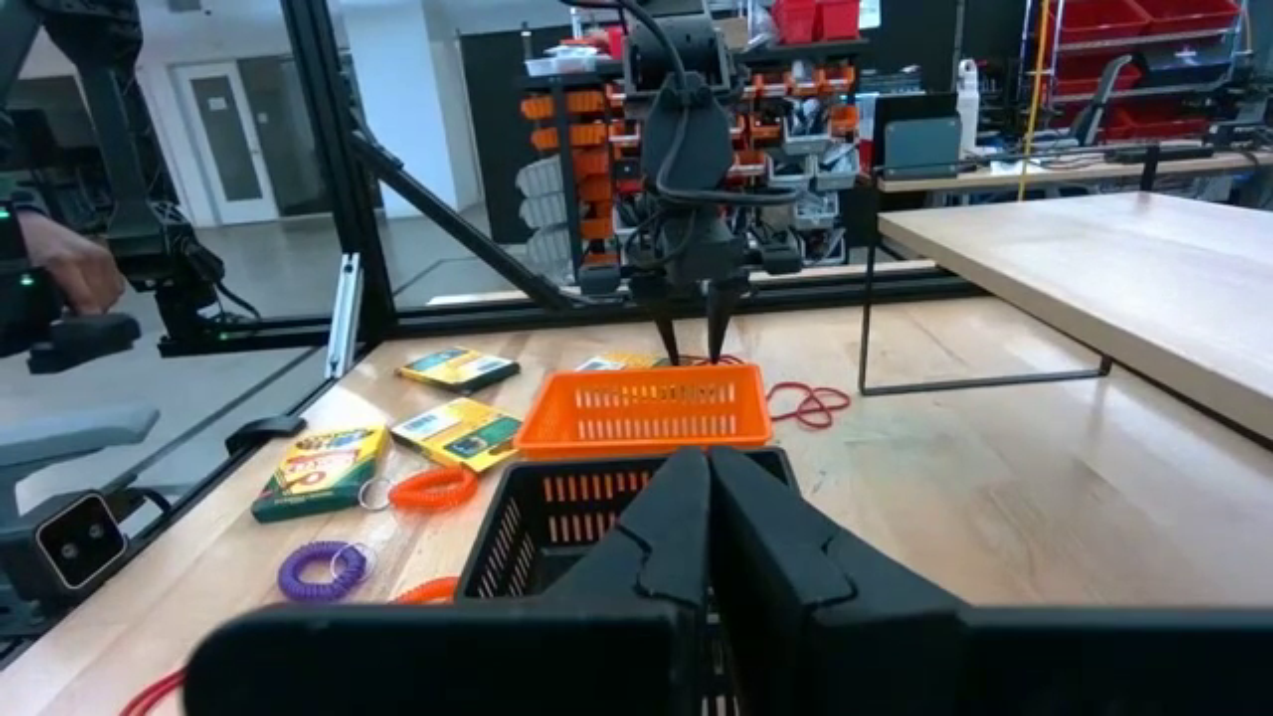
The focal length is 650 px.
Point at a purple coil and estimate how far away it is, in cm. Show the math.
Location: (351, 557)
Endpoints: (279, 571), (364, 571)
Size in pixels = 364 − 279 = 85 px
Actual size ≈ 5.1 cm
Depth = focal length × actual size / size in pixels = 650 × 5.1 / 85 = 39.0 cm
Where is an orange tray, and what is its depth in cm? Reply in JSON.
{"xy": [607, 414], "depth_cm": 47.3}
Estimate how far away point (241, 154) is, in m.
3.854
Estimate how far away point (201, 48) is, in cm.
366.3
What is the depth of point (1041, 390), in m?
0.518
